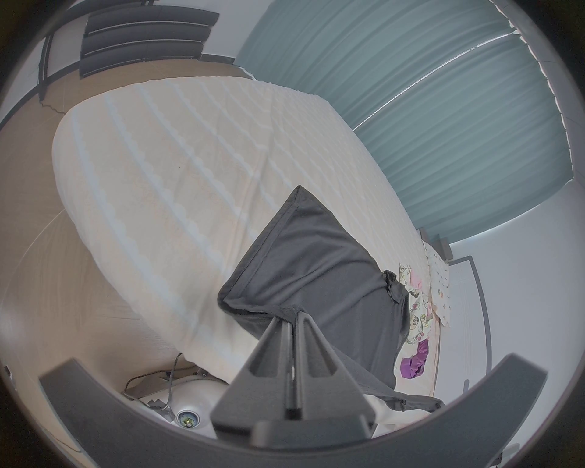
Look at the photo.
Q1. Checking: how far is the surface at (257, 132) from my camera right now, in cm? No need to be exact.
A1. Roughly 35 cm

Q2. Checking: how far is the surface at (208, 147) from my camera right now, in cm? No need to be exact.
A2. Roughly 25 cm

Q3. Checking: how far is the surface at (355, 280) from my camera right now, in cm? No need to be exact.
A3. Roughly 37 cm

Q4. Checking: how far is the surface at (245, 242) from my camera right now, in cm? No need to be exact.
A4. Roughly 24 cm

